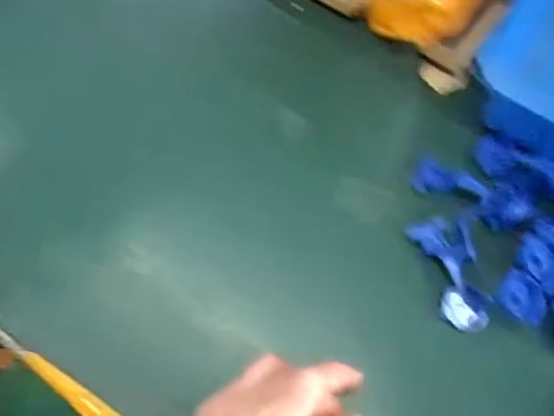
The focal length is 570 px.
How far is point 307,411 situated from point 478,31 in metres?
0.315

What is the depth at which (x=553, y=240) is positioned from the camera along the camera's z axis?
379mm

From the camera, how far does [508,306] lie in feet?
1.203

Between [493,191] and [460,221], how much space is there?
0.111 ft

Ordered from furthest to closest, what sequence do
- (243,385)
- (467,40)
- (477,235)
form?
(467,40)
(477,235)
(243,385)

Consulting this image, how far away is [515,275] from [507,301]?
1.8 centimetres

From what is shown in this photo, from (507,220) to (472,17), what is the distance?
17.0 centimetres

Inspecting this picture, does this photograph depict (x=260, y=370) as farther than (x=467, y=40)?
No

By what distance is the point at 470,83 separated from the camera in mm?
455

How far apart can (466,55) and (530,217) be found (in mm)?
141

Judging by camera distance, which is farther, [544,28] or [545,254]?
[544,28]

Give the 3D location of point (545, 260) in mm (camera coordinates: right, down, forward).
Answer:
(178, 34, 375)

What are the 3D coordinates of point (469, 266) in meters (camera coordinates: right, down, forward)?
(0.136, 0.041, 0.400)

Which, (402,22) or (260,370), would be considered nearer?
(260,370)

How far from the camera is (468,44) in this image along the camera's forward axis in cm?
44.7

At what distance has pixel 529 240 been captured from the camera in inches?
15.11

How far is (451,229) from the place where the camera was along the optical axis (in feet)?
1.350

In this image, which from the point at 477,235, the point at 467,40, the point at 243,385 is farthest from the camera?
the point at 467,40

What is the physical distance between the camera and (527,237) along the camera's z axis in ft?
1.264

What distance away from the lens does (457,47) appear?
0.450 m

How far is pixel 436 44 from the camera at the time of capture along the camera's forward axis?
1.468 ft

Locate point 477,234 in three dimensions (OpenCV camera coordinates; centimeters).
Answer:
(14.3, 1.9, 40.6)

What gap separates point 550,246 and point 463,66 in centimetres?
16.0
